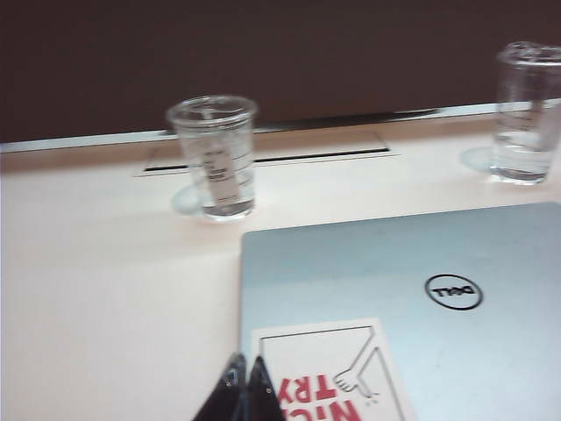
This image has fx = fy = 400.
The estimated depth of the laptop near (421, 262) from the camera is 33.5 cm.
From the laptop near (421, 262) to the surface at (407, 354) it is 10.0 cm.
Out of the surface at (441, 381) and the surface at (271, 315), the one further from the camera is the surface at (271, 315).
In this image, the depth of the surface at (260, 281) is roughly 32.9 cm.
